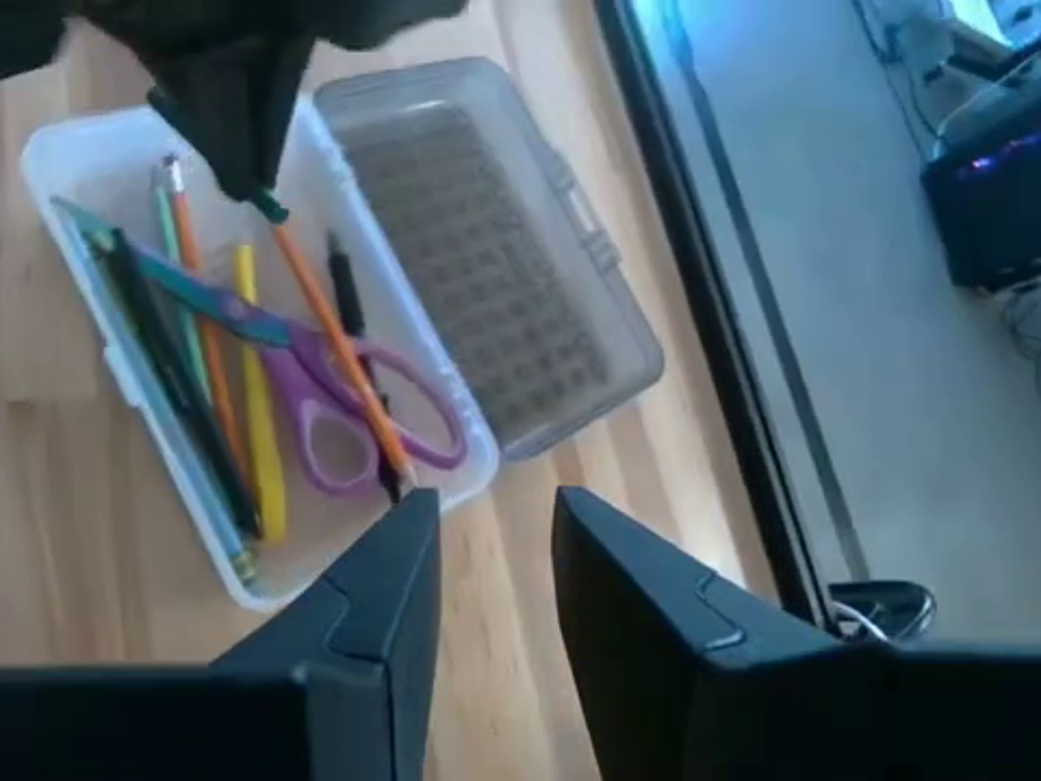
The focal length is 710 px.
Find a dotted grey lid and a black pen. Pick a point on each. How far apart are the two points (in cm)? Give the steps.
Dotted grey lid: at (499, 241), depth: about 40.8 cm
Black pen: at (341, 272), depth: about 34.8 cm
Difference across the image: about 8.9 cm
Depth difference = 40.8 - 34.8 = 6.0 cm
Total distance = sqrt(difference across the image^2 + depth difference^2) = sqrt(8.9^2 + 6.0^2) = 10.7 cm
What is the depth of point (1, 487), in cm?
26.7
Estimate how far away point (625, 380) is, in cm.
41.2
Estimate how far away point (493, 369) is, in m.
0.379
